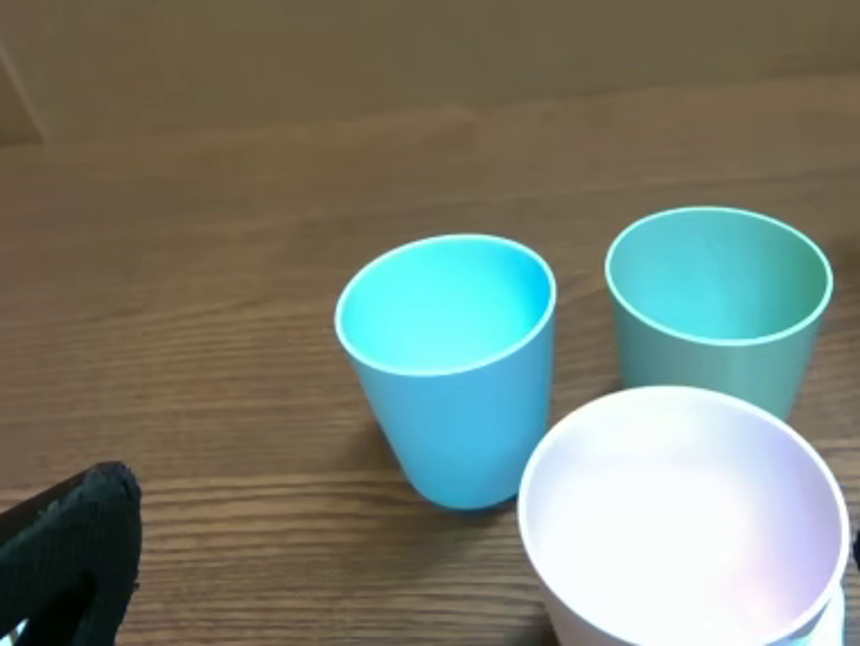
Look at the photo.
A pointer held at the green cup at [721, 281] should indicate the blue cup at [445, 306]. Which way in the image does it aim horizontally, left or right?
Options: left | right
left
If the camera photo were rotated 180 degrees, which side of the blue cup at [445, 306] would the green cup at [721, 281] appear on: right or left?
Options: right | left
left
